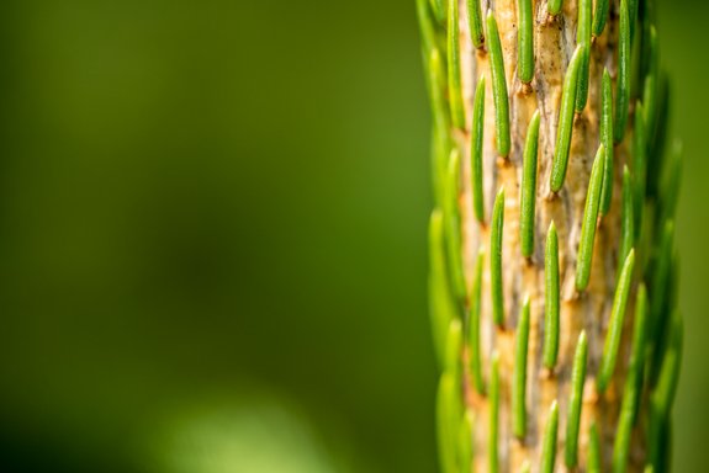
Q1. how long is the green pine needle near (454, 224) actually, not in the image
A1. 12 mm

